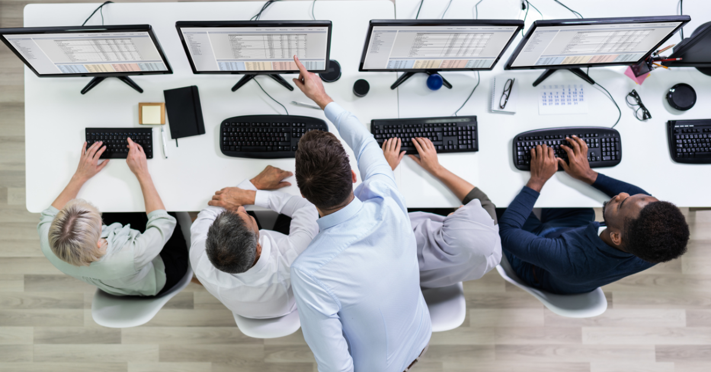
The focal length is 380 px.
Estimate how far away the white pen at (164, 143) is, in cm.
176.5
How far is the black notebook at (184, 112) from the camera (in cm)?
176.8
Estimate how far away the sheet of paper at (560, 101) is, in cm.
181.9
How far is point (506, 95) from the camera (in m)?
1.80
